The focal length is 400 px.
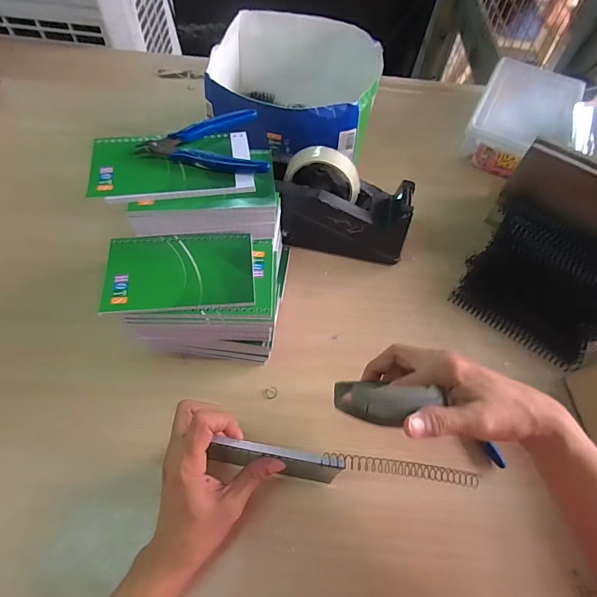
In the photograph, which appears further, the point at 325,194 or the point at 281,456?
the point at 325,194

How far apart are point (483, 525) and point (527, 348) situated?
0.208 m

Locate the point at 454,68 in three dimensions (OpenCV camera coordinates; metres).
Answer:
(0.680, -1.006, 1.737)

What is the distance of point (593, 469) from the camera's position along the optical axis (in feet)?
0.889

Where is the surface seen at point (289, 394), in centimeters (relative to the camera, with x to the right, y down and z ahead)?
(-1.0, 10.4, 42.7)

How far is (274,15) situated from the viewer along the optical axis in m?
0.586

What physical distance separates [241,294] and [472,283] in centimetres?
32.1

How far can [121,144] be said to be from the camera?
0.376m

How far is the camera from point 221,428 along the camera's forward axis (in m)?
0.310

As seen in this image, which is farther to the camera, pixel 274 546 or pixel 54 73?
pixel 54 73

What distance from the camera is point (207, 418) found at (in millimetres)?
307

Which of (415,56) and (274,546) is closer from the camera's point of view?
(274,546)

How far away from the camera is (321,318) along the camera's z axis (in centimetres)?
48.0

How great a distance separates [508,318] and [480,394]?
24.3 cm

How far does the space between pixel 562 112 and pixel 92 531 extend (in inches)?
34.56

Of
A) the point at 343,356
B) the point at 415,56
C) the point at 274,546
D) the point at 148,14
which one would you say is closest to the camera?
the point at 274,546

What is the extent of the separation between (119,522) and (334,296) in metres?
0.322

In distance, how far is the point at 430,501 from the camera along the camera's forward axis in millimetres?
383

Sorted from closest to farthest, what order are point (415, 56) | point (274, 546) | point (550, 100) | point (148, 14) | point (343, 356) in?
point (274, 546) → point (343, 356) → point (550, 100) → point (148, 14) → point (415, 56)

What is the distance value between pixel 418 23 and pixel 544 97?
5.944 feet

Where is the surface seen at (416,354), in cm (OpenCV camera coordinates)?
(9.8, 4.6, 33.0)

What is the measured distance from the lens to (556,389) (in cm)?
44.8

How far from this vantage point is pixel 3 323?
583 millimetres
